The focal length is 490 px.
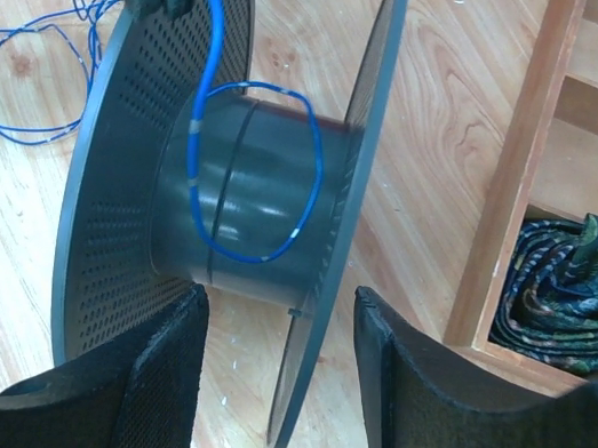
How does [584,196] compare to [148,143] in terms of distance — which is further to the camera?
[584,196]

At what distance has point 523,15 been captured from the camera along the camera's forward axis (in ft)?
1.17

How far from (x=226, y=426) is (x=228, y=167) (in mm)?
182

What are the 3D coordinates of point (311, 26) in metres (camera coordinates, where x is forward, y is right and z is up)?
(0.343, 0.009, 0.136)

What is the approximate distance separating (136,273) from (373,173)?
193 millimetres

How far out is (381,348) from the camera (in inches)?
3.84

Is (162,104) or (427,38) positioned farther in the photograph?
(427,38)

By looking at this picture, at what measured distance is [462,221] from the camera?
0.32 m

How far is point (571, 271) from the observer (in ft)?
0.85

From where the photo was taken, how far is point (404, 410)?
76 mm

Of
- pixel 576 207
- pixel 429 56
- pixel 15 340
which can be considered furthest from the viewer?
pixel 429 56

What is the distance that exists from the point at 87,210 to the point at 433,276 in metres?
0.23

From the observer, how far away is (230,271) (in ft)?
0.57

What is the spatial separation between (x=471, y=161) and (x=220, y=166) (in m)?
0.22

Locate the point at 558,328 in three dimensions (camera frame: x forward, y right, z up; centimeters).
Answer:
(25.6, 13.7, -5.5)

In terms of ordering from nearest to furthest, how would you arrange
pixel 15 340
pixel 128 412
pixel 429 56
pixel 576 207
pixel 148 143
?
pixel 128 412, pixel 148 143, pixel 15 340, pixel 576 207, pixel 429 56

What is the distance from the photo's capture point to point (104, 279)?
0.15m

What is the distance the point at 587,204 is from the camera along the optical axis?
32.2cm

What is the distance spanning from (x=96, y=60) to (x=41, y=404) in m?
0.32

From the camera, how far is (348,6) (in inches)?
13.71

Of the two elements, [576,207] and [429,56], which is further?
[429,56]

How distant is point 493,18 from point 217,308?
0.915 feet

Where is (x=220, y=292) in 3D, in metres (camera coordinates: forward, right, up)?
(0.300, -0.048, -0.042)
